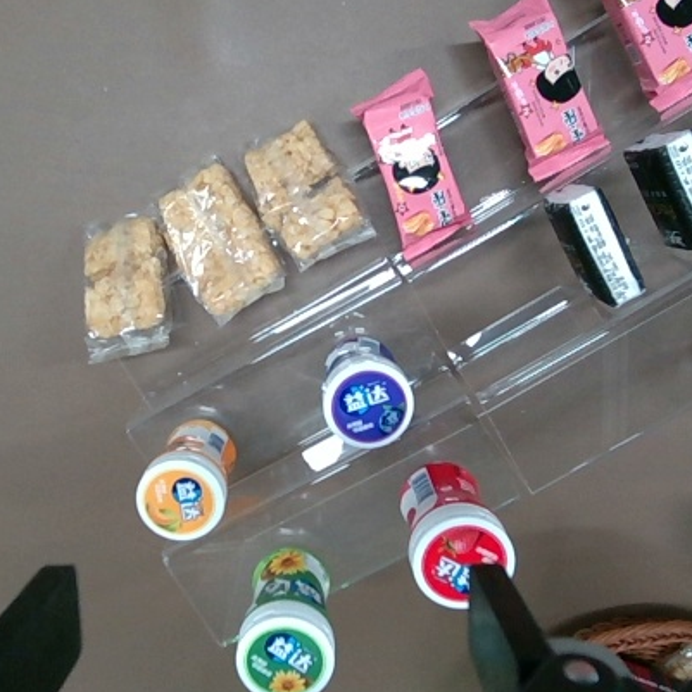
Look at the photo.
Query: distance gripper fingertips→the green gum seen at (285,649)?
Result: I estimate 23.9 cm.
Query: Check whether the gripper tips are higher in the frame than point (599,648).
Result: Yes.
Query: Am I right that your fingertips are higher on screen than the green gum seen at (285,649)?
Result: Yes.
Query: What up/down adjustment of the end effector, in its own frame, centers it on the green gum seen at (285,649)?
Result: Shift 14.1 cm down.
